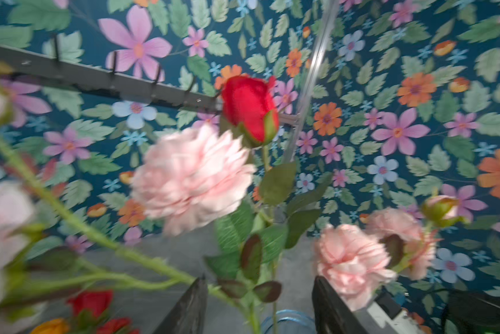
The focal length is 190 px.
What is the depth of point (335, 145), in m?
0.75
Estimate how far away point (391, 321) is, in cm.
30.5
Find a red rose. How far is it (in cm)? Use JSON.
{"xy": [246, 96], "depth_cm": 13.6}
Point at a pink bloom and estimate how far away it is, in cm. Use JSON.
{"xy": [399, 130], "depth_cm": 59.7}
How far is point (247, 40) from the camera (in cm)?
56.2
